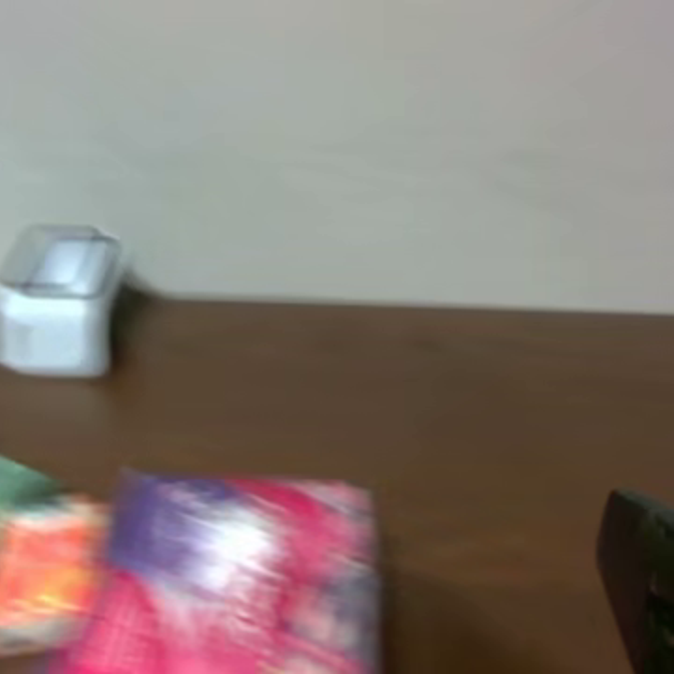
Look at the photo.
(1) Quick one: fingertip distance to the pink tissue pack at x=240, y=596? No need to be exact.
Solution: 16 cm
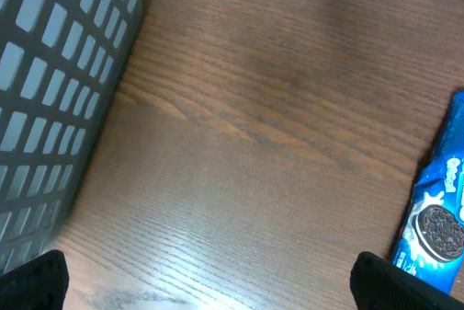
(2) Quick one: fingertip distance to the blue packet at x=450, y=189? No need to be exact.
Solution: 27 cm
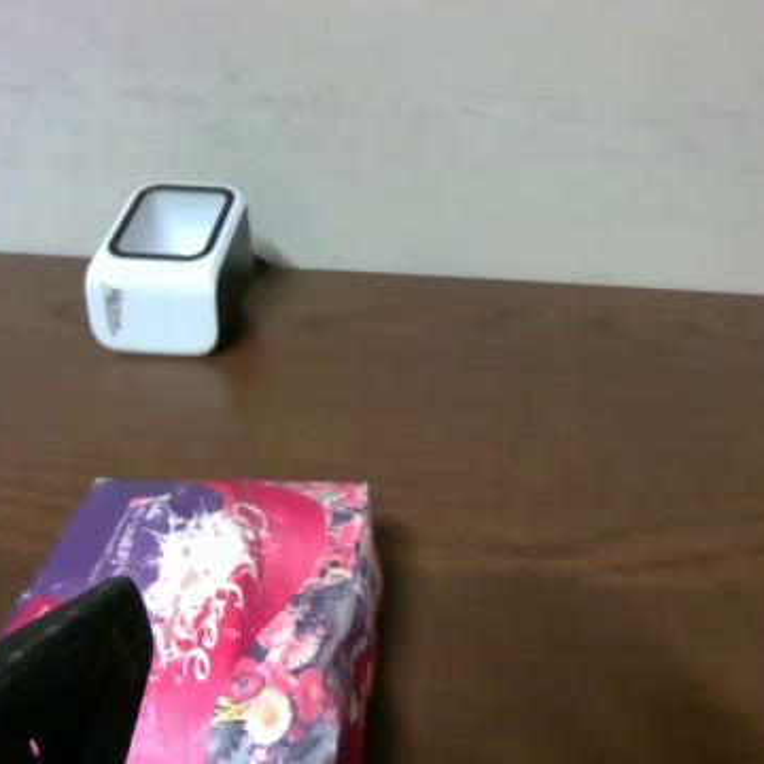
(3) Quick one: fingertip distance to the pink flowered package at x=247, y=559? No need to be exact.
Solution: 17 cm
